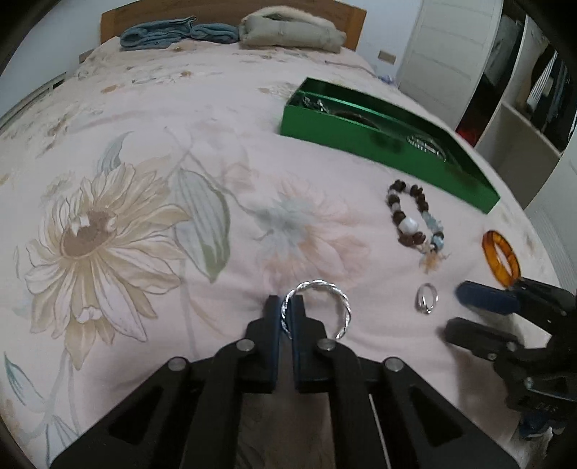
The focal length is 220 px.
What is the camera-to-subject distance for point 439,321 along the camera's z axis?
0.109 meters

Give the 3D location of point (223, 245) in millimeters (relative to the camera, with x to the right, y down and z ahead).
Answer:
(-32, 1, 113)

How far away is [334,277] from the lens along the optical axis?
115 mm

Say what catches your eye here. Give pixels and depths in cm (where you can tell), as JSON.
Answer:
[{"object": "bed", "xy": [144, 119], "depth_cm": 19.0}, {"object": "beige coat", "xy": [292, 30]}, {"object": "wooden headboard", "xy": [108, 18]}, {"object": "twisted silver bangle", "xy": [320, 307]}]

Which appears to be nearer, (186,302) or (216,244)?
(186,302)

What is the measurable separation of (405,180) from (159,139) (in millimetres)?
242

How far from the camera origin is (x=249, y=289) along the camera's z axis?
102mm

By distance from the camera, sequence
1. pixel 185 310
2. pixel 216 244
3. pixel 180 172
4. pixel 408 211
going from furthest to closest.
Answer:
pixel 408 211 > pixel 180 172 > pixel 216 244 > pixel 185 310

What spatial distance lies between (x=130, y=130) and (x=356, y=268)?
0.827ft

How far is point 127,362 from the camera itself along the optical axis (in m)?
0.068

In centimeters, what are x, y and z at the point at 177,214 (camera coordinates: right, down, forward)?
(-6.3, -1.7, 11.8)

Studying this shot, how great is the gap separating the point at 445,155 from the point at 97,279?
0.462m

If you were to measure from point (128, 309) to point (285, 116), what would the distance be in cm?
20.1

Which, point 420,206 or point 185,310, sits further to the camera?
point 420,206

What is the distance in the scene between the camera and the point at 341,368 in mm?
65

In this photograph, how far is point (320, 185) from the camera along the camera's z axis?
159 mm

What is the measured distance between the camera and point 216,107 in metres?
0.222

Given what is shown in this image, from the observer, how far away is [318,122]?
0.618 ft
